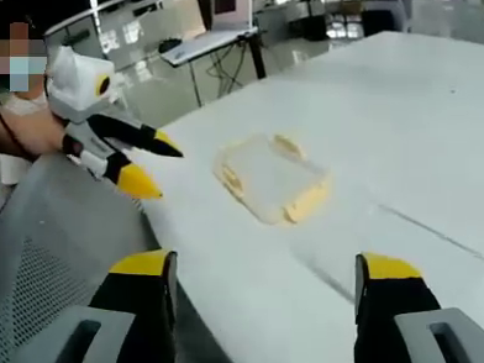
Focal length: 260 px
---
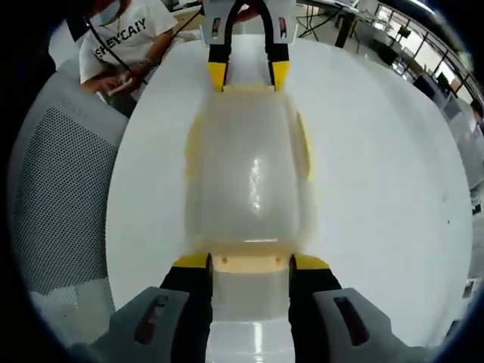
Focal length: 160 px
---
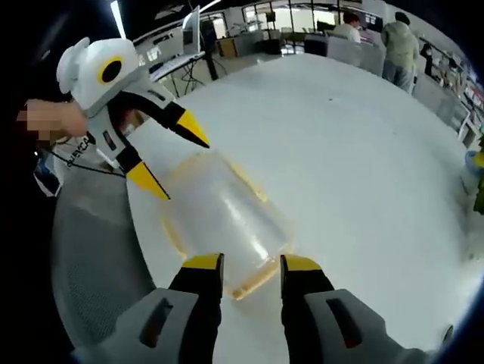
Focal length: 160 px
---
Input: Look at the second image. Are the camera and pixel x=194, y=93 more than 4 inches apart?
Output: yes
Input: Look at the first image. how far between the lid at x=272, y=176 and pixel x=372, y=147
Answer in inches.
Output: approx. 6.1 inches
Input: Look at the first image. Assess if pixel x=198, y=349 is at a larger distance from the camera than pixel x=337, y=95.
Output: no
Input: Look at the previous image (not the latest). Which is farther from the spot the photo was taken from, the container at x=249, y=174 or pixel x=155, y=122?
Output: pixel x=155, y=122
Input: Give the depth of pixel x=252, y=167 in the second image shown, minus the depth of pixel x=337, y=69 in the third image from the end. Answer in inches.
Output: -19.8 inches
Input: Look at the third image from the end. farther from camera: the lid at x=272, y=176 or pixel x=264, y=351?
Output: the lid at x=272, y=176
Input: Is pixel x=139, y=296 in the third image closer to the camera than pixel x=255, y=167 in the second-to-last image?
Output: no
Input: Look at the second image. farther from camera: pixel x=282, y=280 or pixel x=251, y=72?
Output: pixel x=251, y=72
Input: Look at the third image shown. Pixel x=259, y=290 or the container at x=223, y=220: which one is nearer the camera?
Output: pixel x=259, y=290
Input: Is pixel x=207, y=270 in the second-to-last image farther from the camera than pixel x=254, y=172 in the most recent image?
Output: no
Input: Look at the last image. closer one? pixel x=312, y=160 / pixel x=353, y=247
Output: pixel x=353, y=247
